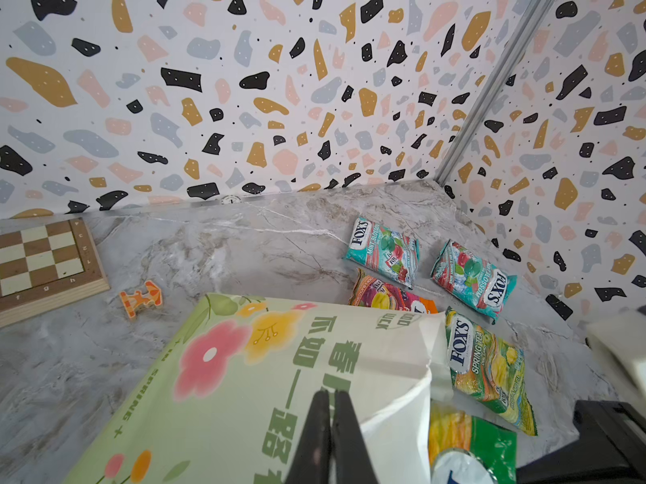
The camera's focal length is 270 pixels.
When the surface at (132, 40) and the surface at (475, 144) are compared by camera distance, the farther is the surface at (475, 144).
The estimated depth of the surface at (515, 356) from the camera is 434 millimeters.
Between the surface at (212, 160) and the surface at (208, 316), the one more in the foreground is the surface at (208, 316).
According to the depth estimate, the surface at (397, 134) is 670 millimeters from the camera.
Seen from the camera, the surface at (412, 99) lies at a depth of 616 millimeters.
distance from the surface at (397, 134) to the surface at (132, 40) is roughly 520 millimeters
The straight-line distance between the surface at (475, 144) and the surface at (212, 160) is 669 millimeters.
